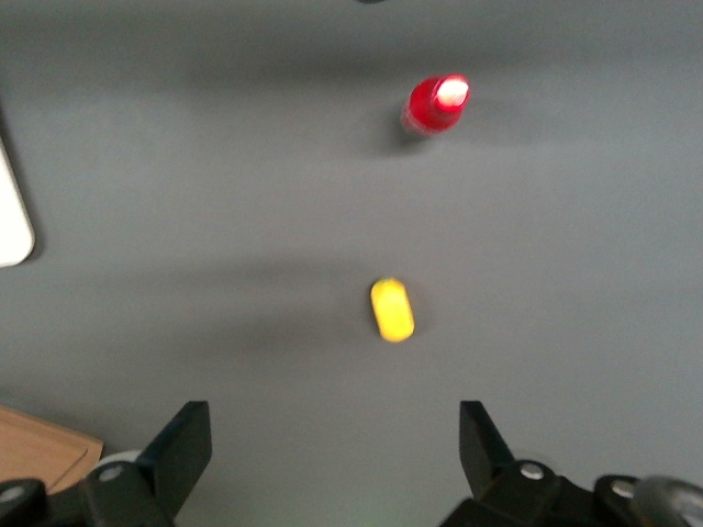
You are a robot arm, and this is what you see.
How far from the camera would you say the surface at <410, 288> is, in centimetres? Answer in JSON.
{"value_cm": 55}

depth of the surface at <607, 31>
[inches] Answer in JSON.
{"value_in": 19}

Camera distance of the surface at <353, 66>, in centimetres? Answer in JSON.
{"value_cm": 49}

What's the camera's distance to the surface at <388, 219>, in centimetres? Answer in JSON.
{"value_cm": 53}

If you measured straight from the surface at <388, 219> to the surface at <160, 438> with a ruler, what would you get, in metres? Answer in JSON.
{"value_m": 0.44}

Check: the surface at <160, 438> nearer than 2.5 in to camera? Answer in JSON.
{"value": false}

